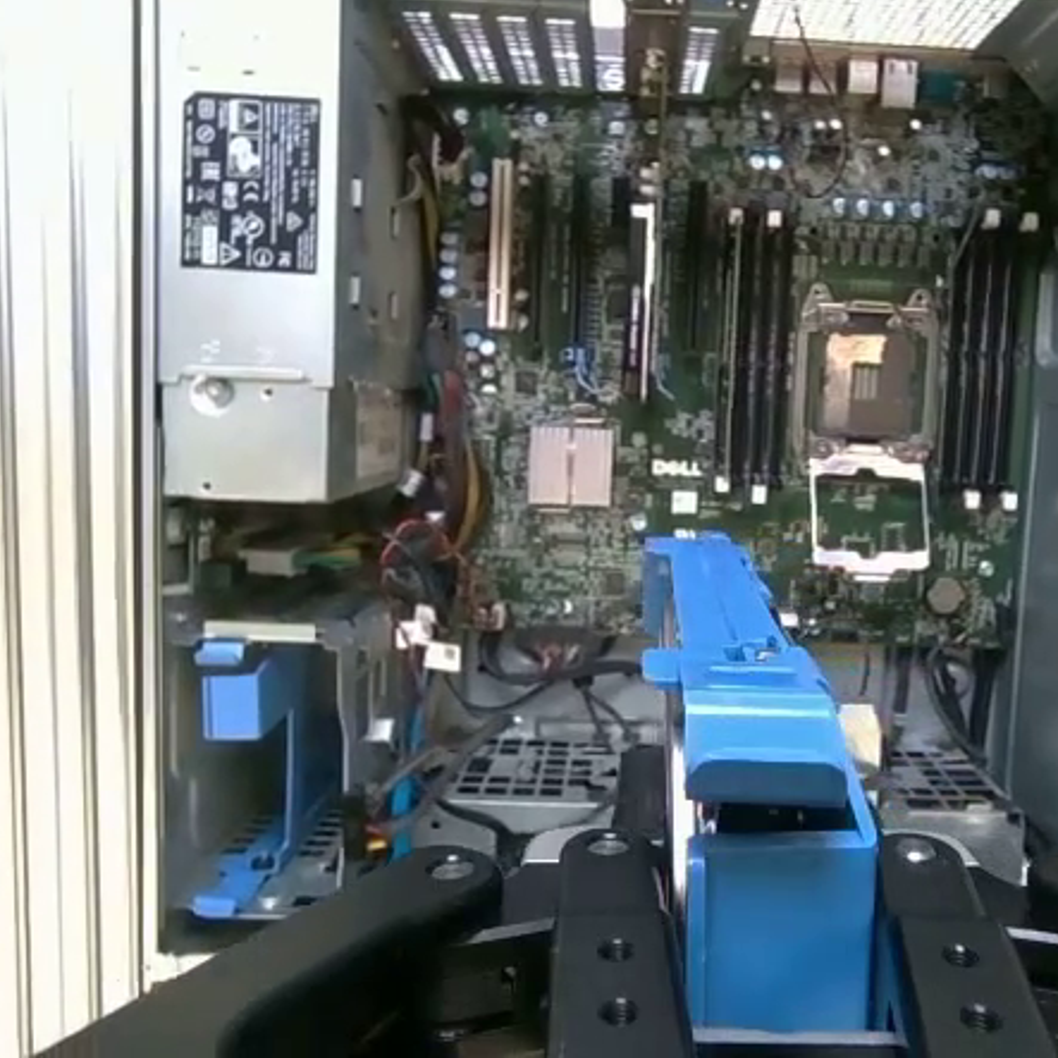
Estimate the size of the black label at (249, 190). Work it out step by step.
Real span ~ 6.3 cm
Edge pixels: (248, 267), (252, 95)
Span in the image = sqrt((252 - 248)**2 + (267 - 95)**2) = 172 px
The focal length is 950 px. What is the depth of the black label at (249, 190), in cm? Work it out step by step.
Distance = focal length * real span / span in the image = 950 * 6.3 / 172 = 34.8 cm
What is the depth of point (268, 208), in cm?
35.3
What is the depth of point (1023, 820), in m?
0.461
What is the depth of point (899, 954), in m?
0.097
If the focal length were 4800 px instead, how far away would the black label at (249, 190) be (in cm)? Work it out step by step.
Distance = focal length * real span / span in the image = 4800 * 6.3 / 172 = 175.8 cm
